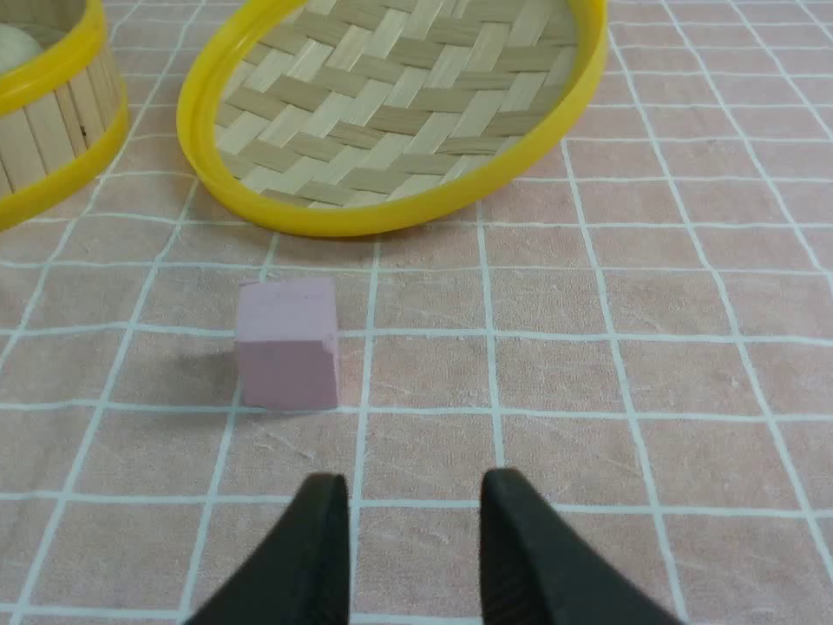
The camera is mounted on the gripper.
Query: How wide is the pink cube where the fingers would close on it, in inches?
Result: About 1.4in, judging by the image.
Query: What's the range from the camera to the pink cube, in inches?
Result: It's 11.0in away.
